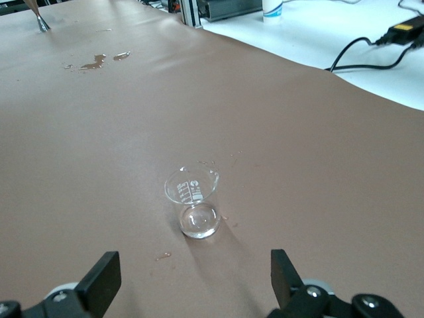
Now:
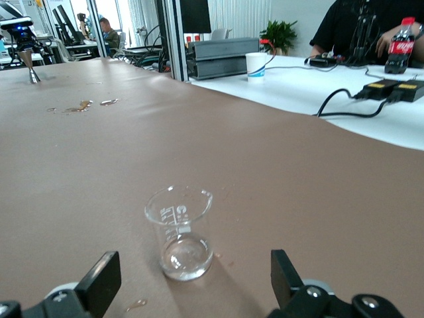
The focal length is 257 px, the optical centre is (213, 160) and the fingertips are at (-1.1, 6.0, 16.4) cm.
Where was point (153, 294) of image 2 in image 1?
[175, 248]
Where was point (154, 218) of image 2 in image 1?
[171, 195]
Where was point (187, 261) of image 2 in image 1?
[200, 223]
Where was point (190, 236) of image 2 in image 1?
[202, 202]
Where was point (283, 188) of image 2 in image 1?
[287, 155]
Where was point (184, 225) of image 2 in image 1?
[197, 194]
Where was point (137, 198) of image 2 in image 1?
[157, 165]
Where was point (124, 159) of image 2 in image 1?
[143, 125]
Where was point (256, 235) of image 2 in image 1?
[258, 201]
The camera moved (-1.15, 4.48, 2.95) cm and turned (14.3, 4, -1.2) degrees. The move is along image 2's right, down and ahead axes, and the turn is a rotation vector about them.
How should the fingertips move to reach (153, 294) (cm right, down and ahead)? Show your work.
In image 1: (175, 248)
Lens distortion: small
Corrected for the turn = (175, 248) rotated by (-14.3, -4, 1.2) degrees = (147, 329)
Shift in y = 329 - 294 = 35 px
Pixels from centre = 329 - 160 = 169 px
Depth = (focal length × move down - pixels from centre × move ahead) / shift = (257 × 4.48 - 169 × 2.95) / 35 = (1151.36 - 498.55) / 35 = 652.81 / 35 = 18.7 cm
Right of the camera = (x - centre x) × depth / focal length = (153 - 213) × 18.7 / 257 = -4.4 cm
Down from the camera = (y - centre y) × depth / focal length = (294 - 160) × 18.7 / 257 = 9.8 cm
From the fingertips = (right, down, depth) - fingertips = (-4.4, 9.8, 18.7) - (-1.1, 6.0, 16.4) = (-3.3, 3.8, 2.3) cm
Would closing now pinch that exact spot? no
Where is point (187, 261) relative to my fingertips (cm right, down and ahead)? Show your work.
In image 1: (200, 223)
Lens distortion: small
Corrected for the turn = (200, 223) rotated by (-14.3, -4, 1.2) degrees = (177, 297)
Shift in y = 297 - 261 = 36 px
Pixels from centre = 297 - 160 = 137 px
Depth = (focal length × move down - pixels from centre × move ahead) / shift = (257 × 4.48 - 137 × 2.95) / 36 = (1151.36 - 404.15) / 36 = 747.21 / 36 = 20.8 cm
Right of the camera = (x - centre x) × depth / focal length = (187 - 213) × 20.8 / 257 = -2.1 cm
Down from the camera = (y - centre y) × depth / focal length = (261 - 160) × 20.8 / 257 = 8.2 cm
From the fingertips = (right, down, depth) - fingertips = (-2.1, 8.2, 20.8) - (-1.1, 6.0, 16.4) = (-1.0, 2.2, 4.4) cm
Would closing now pinch that exact spot? no
